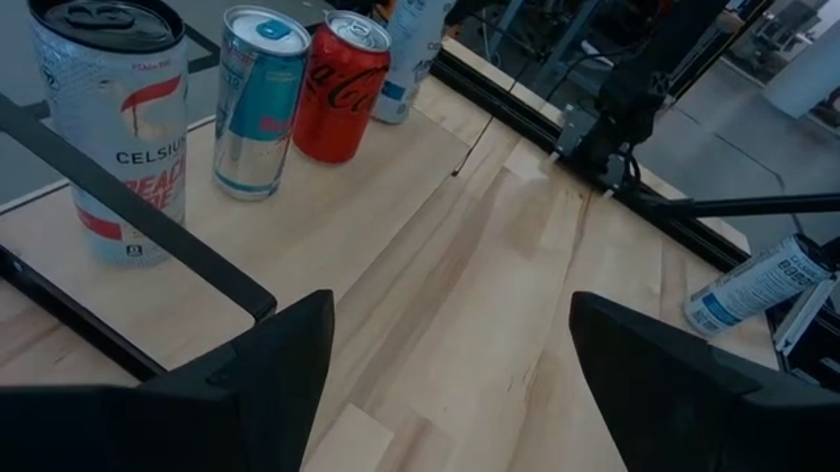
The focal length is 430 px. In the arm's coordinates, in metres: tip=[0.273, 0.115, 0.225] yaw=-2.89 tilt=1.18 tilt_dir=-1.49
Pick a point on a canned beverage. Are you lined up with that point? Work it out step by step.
Canned beverage: at (267, 38)
Going straight down, the gripper lands: below the picture
Error right in the picture ≈ -0.098 m
Error up in the picture ≈ 0.206 m
Picture right, in the arm's axes = (cos(yaw), sin(yaw)) = (cos(-2.89), sin(-2.89)) = (-0.969, -0.249)
Picture up, in the arm's axes = (-sin(yaw), cos(yaw)) = (0.249, -0.969)
Move = error right · picture right + error up · picture up = -0.098 · (-0.969, -0.249) + 0.206 · (0.249, -0.969) = (0.146, -0.175) m
New position = tip + move = (0.273, 0.115) + (0.146, -0.175) = (0.419, -0.060) m
Length of the move = √(0.146² + (-0.175)²) = 0.228 m
Lined up (within 0.02 m)? 0.228 ≥ 0.02, so no
